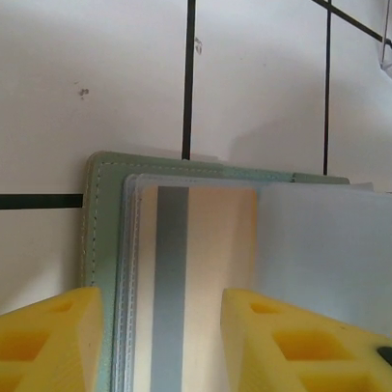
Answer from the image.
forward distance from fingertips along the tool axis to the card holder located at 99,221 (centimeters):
2.3
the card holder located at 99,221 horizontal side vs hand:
left
